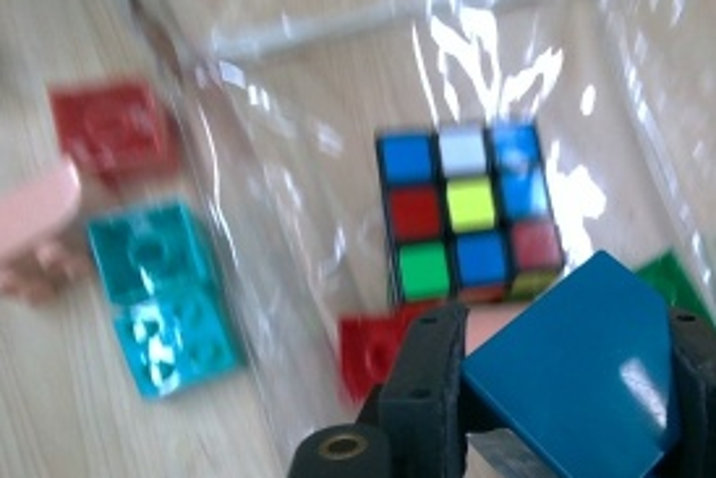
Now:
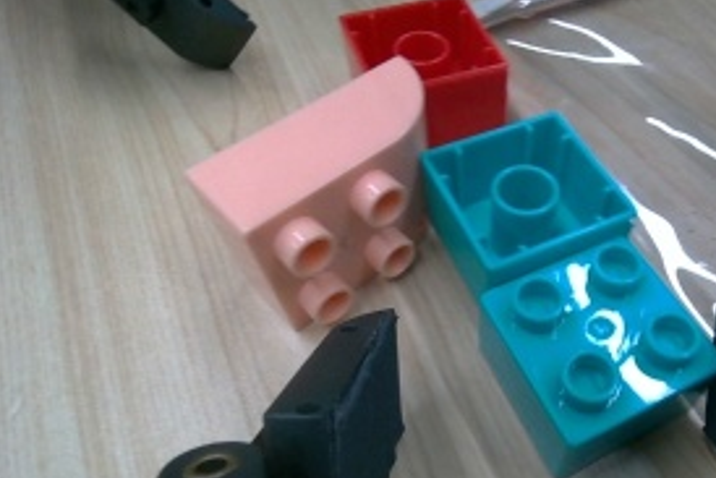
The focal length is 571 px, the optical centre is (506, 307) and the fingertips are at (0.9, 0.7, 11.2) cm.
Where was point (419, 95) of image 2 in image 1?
[72, 194]
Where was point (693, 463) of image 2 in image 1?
[231, 400]
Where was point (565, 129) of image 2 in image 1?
[182, 219]
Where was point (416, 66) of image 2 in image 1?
[93, 151]
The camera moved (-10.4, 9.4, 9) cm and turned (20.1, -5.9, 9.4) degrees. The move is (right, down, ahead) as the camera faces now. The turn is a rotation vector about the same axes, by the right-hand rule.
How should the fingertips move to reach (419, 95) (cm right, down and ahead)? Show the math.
In image 1: (72, 194)
Lens distortion: small
Without the rotation = (72, 194) rotated by (-20.1, 5.9, -9.4) degrees = (158, 461)
Parallax in y = 461 - 95 = 366 px
Pixels from centre = 461 - 307 = 154 px
Depth = (focal length · move down - pixels from centre · move ahead) / parallax = (571 · 9.4 - 154 · 9) / 366 = (5367.4 - 1386) / 366 = 3981.4 / 366 = 10.9 cm
Right of the camera = (x - centre x) · depth / focal length = (419 - 506) · 10.9 / 571 = -1.7 cm
Down from the camera = (y - centre y) · depth / focal length = (95 - 307) · 10.9 / 571 = -4.0 cm
Offset = (right, down, depth) - fingertips = (-1.7, -4.0, 10.9) - (0.9, 0.7, 11.2) = (-2.6, -4.7, -0.3) cm
Would the fingertips close on that exact spot? no
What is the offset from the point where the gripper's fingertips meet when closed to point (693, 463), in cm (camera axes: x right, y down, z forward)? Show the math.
In image 1: (231, 400)
Lens distortion: small
Without the rotation = (231, 400) rotated by (-20.1, 5.9, -9.4) degrees = (305, 664)
Parallax in x = 305 - 693 = -388 px
Pixels from centre = 305 - 506 = -201 px
Depth = (focal length · move right - pixels from centre · move ahead) / parallax = (571 · (-10.4) - (-201) · 9) / (-388) = (-5938.4 - (-1809)) / (-388) = -4129.4 / (-388) = 10.6 cm
Right of the camera = (x - centre x) · depth / focal length = (693 - 506) · 10.6 / 571 = 3.5 cm
Down from the camera = (y - centre y) · depth / focal length = (463 - 307) · 10.6 / 571 = 2.9 cm
Offset = (right, down, depth) - fingertips = (3.5, 2.9, 10.6) - (0.9, 0.7, 11.2) = (2.6, 2.2, -0.6) cm
Would the fingertips close on that exact spot? no
